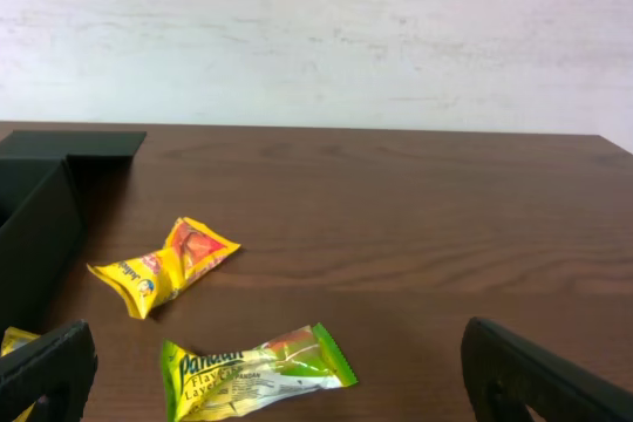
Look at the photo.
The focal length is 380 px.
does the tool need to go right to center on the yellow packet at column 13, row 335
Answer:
No.
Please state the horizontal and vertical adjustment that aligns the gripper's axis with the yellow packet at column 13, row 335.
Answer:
Shift 17.2 cm to the left and 10.9 cm down.
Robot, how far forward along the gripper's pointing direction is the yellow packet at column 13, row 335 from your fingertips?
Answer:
11.9 cm in the pointing direction.
